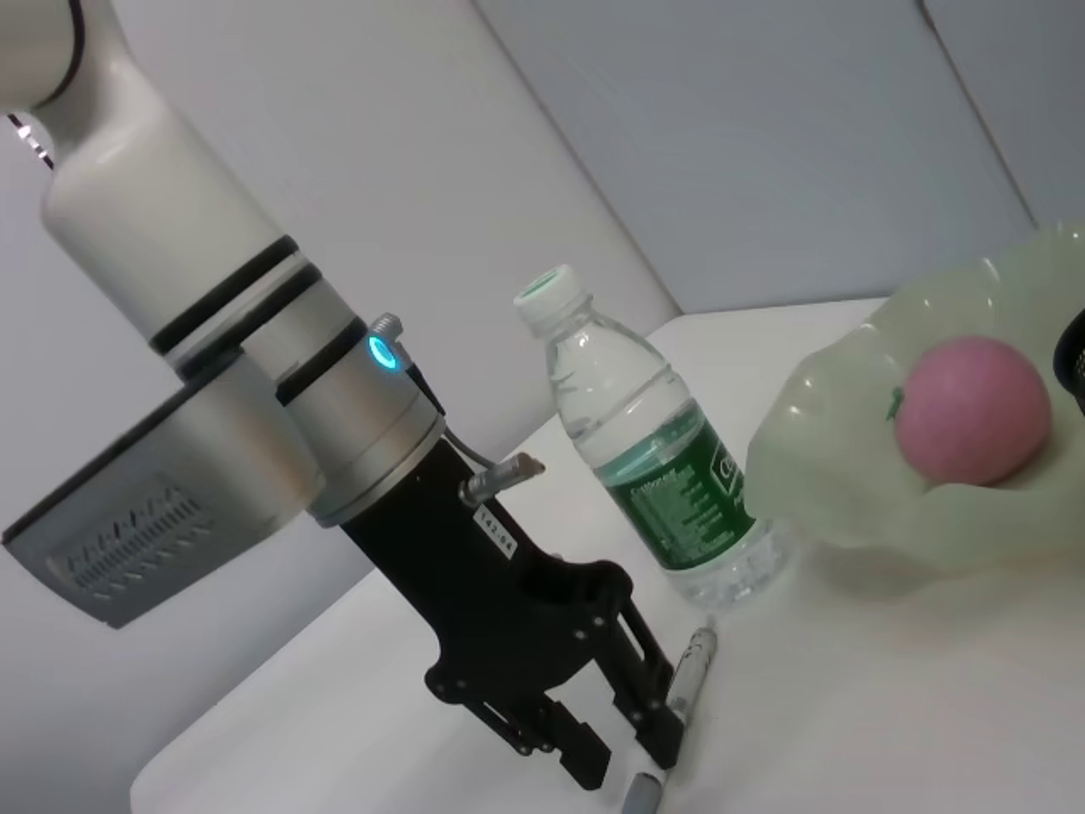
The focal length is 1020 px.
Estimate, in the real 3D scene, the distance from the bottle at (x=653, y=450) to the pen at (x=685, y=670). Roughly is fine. Around 10 centimeters
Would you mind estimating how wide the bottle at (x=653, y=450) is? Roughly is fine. Around 6 centimeters
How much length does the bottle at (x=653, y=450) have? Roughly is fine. Around 18 centimeters
